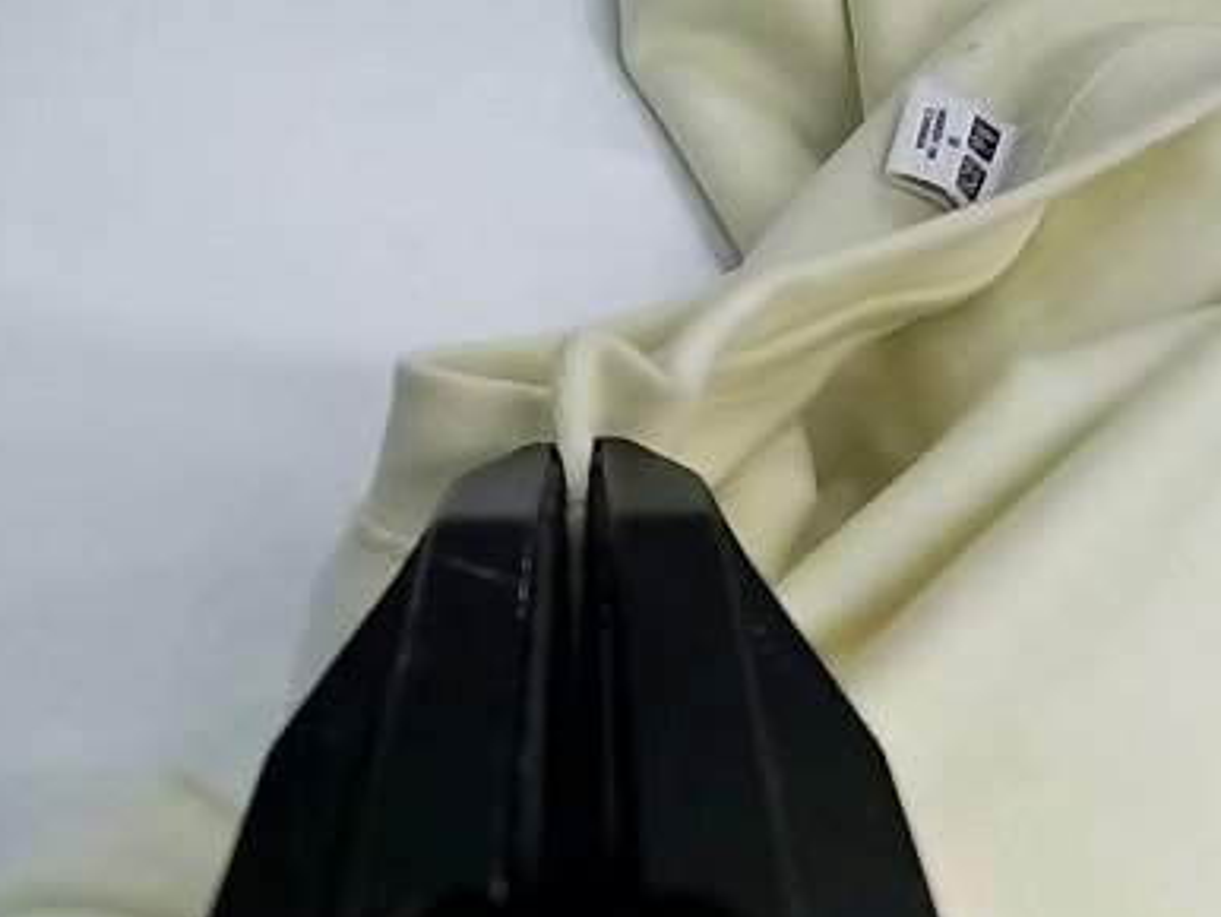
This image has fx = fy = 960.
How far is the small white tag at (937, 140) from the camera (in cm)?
13.8
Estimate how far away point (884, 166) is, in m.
0.141
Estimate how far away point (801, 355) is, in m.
0.121
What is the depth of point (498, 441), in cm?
10.7
